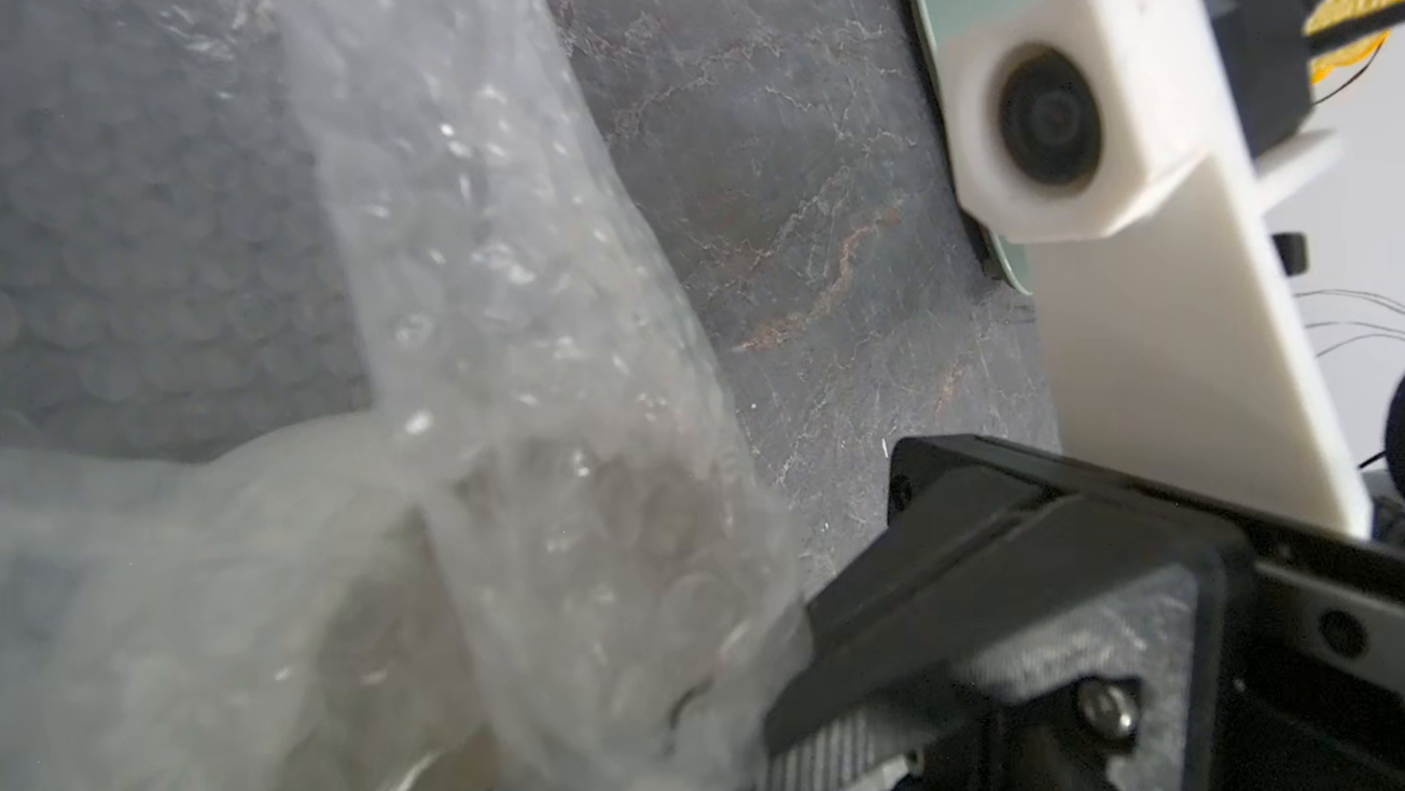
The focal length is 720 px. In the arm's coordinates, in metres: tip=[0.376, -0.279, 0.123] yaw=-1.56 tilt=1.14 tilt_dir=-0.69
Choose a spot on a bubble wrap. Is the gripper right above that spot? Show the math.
Bubble wrap: pixel (193, 184)
Spot straight below the gripper: (793, 746)
Error right in the picture: about -0.050 m
Error up in the picture: about 0.091 m
Picture right, in the arm's axes = (cos(yaw), sin(yaw)) = (cos(-1.56), sin(-1.56)) = (0.011, -1.000)
Picture up, in the arm's axes = (-sin(yaw), cos(yaw)) = (1.000, 0.011)
Move = error right * picture right + error up * picture up = -0.050 * (0.011, -1.000) + 0.091 * (1.000, 0.011) = (0.090, 0.051) m
Target = tip + move = (0.376, -0.279) + (0.090, 0.051) = (0.466, -0.228) m
Distance to move = sqrt(0.090^2 + 0.051^2) = 0.103 m
Lined up (within 0.02 m)? 0.103 >= 0.02, so no
